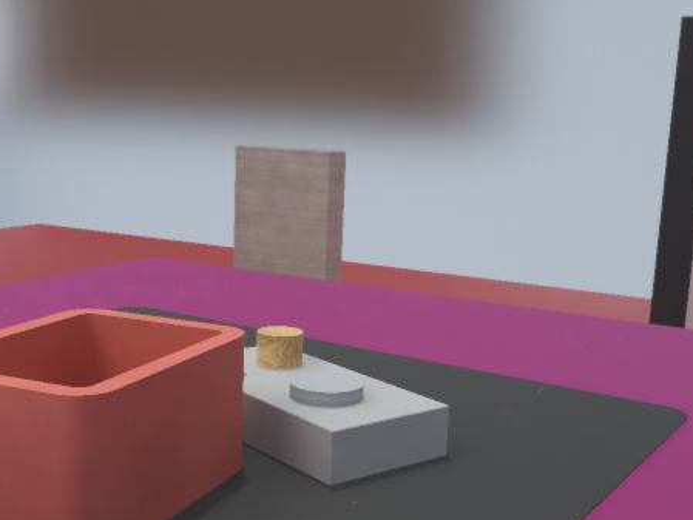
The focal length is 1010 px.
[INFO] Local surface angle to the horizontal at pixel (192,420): 90 deg
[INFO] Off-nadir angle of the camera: 81 deg
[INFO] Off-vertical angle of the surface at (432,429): 0 deg
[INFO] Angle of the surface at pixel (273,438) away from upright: 0 deg
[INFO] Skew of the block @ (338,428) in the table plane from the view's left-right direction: 51 deg
